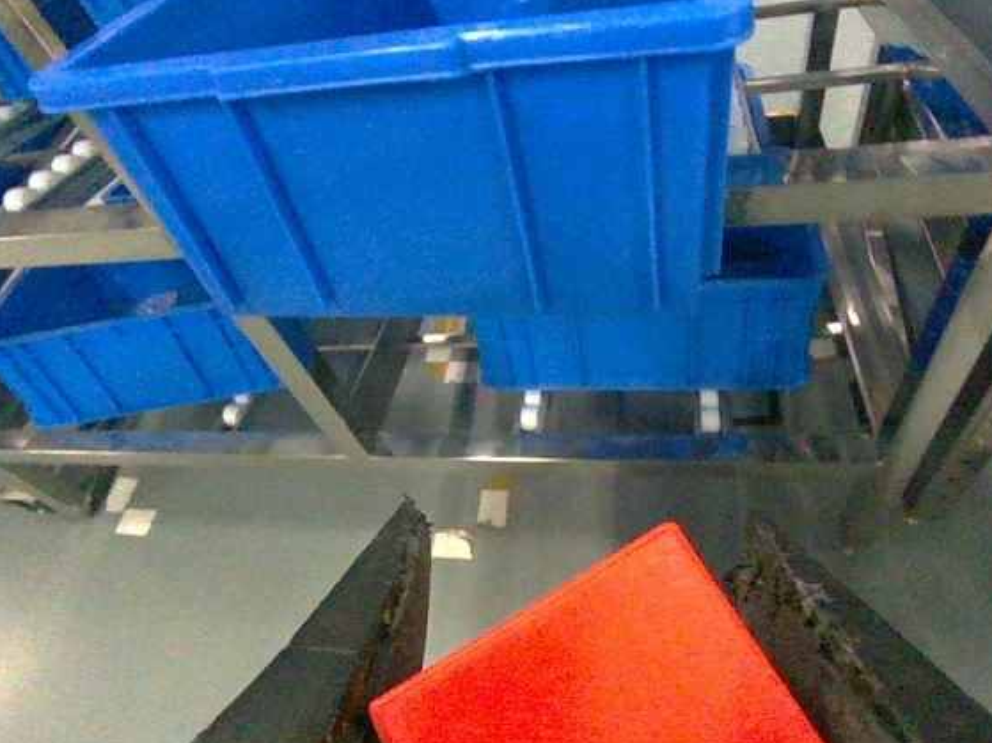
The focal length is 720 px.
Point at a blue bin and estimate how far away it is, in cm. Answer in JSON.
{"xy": [417, 126], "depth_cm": 33.9}
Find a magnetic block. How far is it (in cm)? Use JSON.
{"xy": [613, 674], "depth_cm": 6.7}
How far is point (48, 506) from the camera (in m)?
1.219
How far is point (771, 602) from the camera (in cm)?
8.6
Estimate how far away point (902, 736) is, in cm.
6.4
